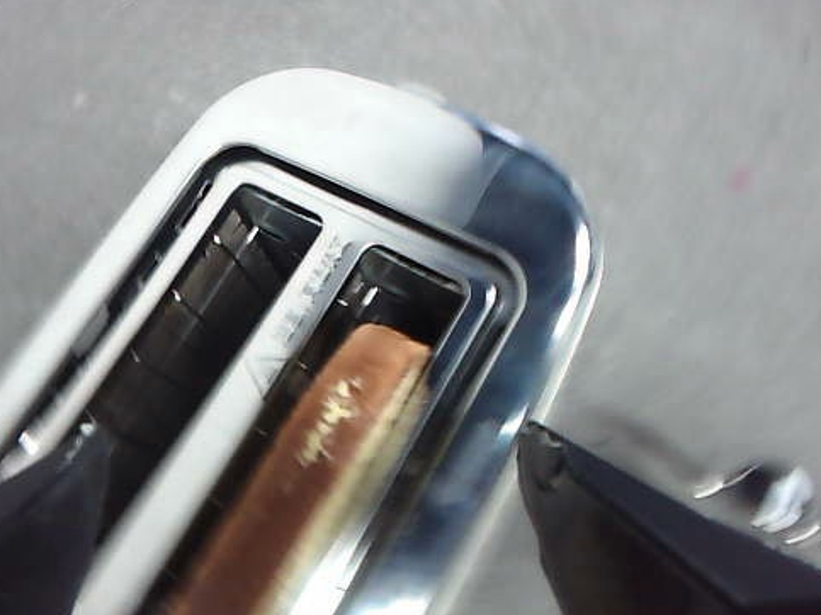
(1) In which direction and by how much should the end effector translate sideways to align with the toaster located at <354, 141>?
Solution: From here, 1.4 centimetres to the right.
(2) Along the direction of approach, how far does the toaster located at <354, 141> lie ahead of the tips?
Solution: 15.4 centimetres more.
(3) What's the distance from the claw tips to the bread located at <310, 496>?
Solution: Around 4.8 centimetres, I'd say.
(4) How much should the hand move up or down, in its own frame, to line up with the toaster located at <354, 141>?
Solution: I'd say 2.8 centimetres up.
